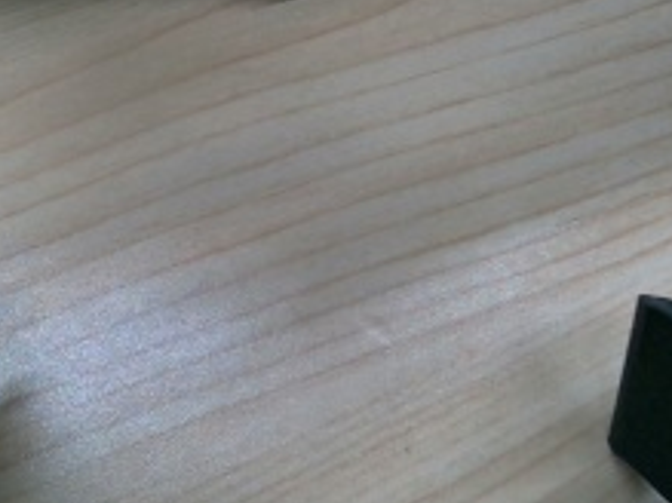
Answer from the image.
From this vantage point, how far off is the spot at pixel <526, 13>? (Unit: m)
I'd estimate 0.156m.
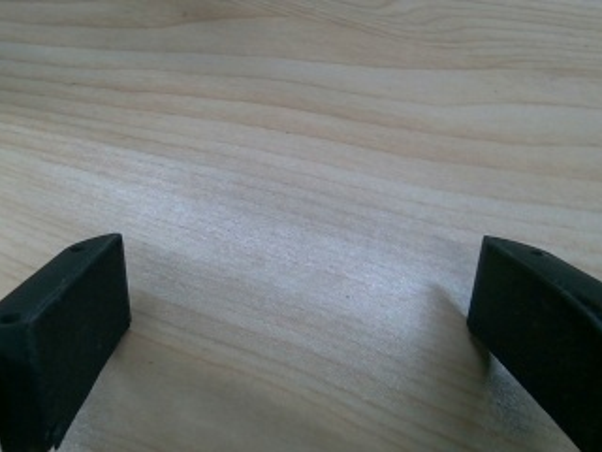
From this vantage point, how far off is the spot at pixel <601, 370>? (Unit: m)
I'd estimate 0.068m.
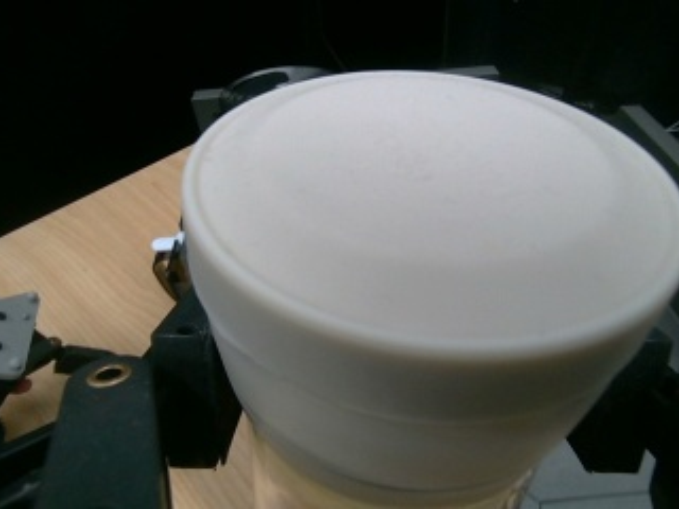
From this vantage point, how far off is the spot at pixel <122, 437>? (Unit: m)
I'd estimate 0.055m.
